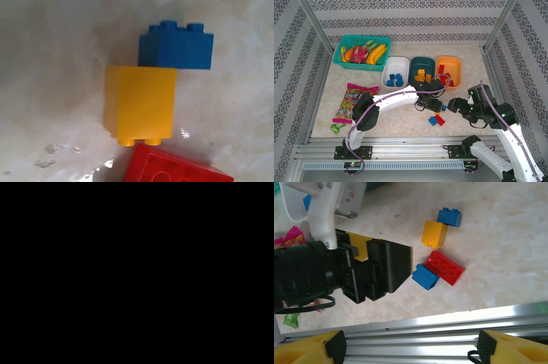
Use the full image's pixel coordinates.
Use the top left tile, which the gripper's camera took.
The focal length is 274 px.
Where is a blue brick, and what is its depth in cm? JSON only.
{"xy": [176, 45], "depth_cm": 14.1}
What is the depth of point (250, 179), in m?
0.207
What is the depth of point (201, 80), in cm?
18.2
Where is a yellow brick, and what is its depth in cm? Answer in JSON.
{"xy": [139, 102], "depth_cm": 14.3}
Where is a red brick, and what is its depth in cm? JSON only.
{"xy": [177, 180], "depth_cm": 16.6}
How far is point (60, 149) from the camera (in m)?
0.170
